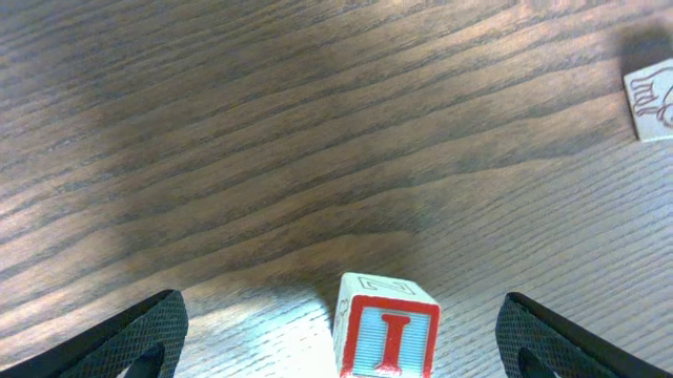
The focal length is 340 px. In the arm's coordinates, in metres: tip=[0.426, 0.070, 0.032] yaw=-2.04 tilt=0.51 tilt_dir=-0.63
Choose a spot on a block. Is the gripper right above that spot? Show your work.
Block: at (648, 83)
Spot straight below the gripper: (327, 277)
Gap right in the picture ~ 0.131 m
Gap up in the picture ~ 0.080 m
Picture right, in the arm's axes = (cos(yaw), sin(yaw)) = (cos(-2.04), sin(-2.04)) = (-0.452, -0.892)
Picture up, in the arm's axes = (-sin(yaw), cos(yaw)) = (0.892, -0.452)
Move = gap right * picture right + gap up * picture up = 0.131 * (-0.452, -0.892) + 0.080 * (0.892, -0.452) = (0.012, -0.153) m
Goal = tip + move = (0.426, 0.070) + (0.012, -0.153) = (0.438, -0.083) m
Distance to move = sqrt(0.012**2 + (-0.153)**2) = 0.153 m
Lined up (within 0.02 m)? 0.153 >= 0.02, so no
